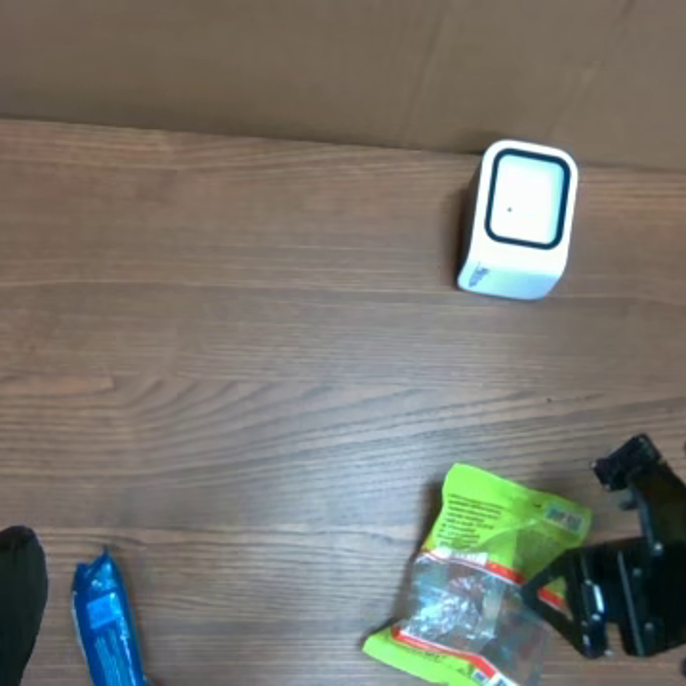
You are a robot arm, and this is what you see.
Input: Give me the side offset to the snack pouch near (x=467, y=639), measured from the fingertips. Use centimeters. Return JSON. Count right as positive.
Output: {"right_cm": 8.1}
Input: Question for the scene: gripper goes 60 centimeters ahead in its facing direction — is the snack pouch near (x=467, y=639) still beyond it? Return JSON.
Output: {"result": false}
Input: In the wrist image, what vertical offset does the snack pouch near (x=467, y=639) have from the end effector's pointing axis? Use centimeters. Return JSON. Use signs: + is down.
Output: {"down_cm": 35.1}
